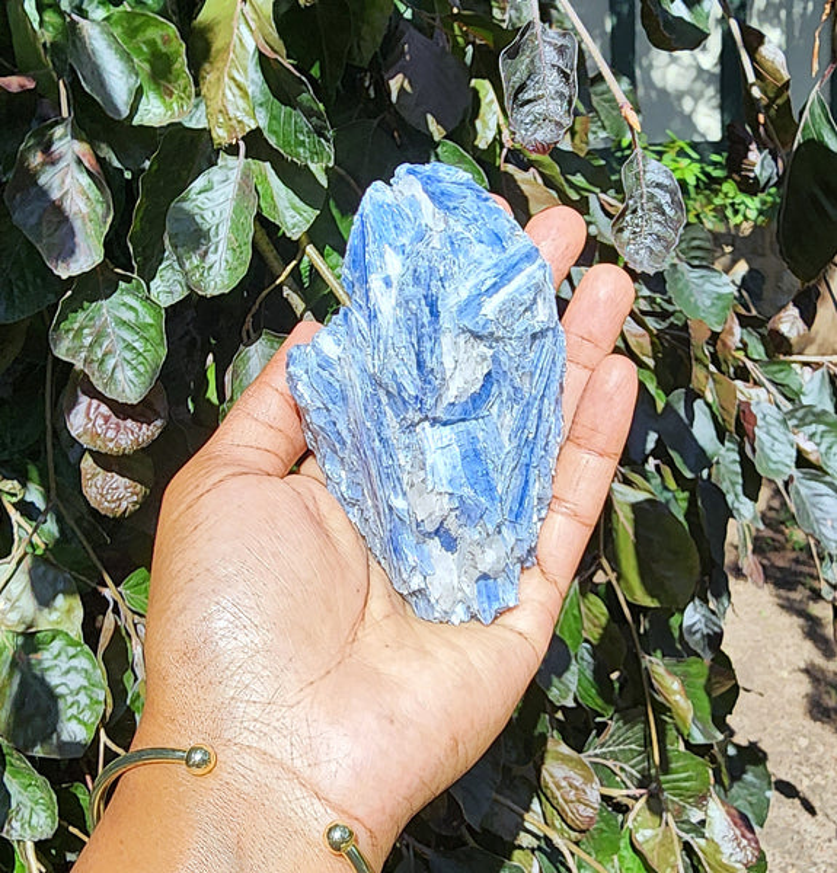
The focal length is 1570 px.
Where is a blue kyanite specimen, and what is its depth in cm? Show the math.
Position in the image: (437, 390)
Endpoints: (428, 168), (450, 622)
Span in pixels = √((450 − 428)² + (622 − 168)²) = 455 px
Real span ≈ 10.2 cm
Distance = focal length × real span / span in pixels = 1570 × 10.2 / 455 = 35.2 cm
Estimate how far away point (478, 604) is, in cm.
37.6
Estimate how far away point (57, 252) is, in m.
0.304
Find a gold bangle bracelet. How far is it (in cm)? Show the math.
Position in the image: (204, 766)
Endpoints: (111, 763), (367, 862)
Span in pixels = √((367 − 111)² + (862 − 763)²) = 274 px
Real span ≈ 5.8 cm
Distance = focal length × real span / span in pixels = 1570 × 5.8 / 274 = 33.2 cm
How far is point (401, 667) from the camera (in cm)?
35.9
